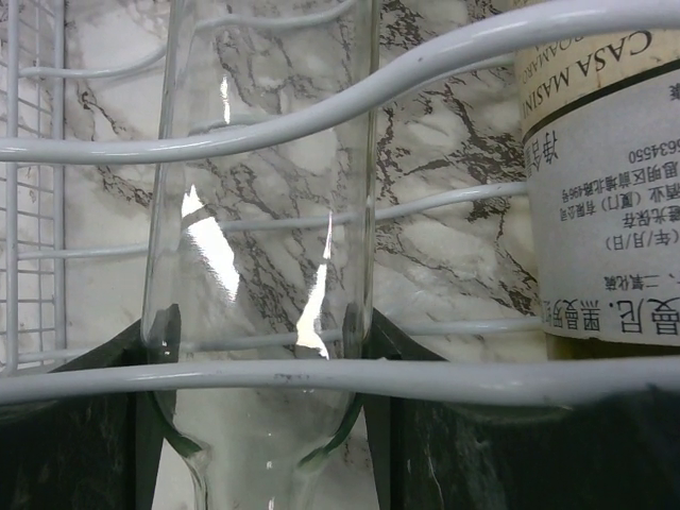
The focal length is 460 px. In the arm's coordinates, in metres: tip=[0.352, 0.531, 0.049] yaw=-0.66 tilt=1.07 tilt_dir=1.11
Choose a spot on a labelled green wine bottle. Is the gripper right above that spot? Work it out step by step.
Labelled green wine bottle: pixel (629, 181)
Where the gripper would land: (268, 316)
Offset right in the image ≈ 0.088 m
Offset up in the image ≈ 0.020 m
Image right, in the arm's axes = (cos(yaw), sin(yaw)) = (cos(-0.66), sin(-0.66)) = (0.790, -0.613)
Image up, in the arm's axes = (-sin(yaw), cos(yaw)) = (0.613, 0.790)
Move = offset right · image right + offset up · image up = 0.088 · (0.790, -0.613) + 0.020 · (0.613, 0.790) = (0.082, -0.038) m
Target = tip + move = (0.352, 0.531) + (0.082, -0.038) = (0.434, 0.493) m
Length of the move = √(0.082² + (-0.038)²) = 0.090 m
Lined up (within 0.02 m)? 0.090 ≥ 0.02, so no
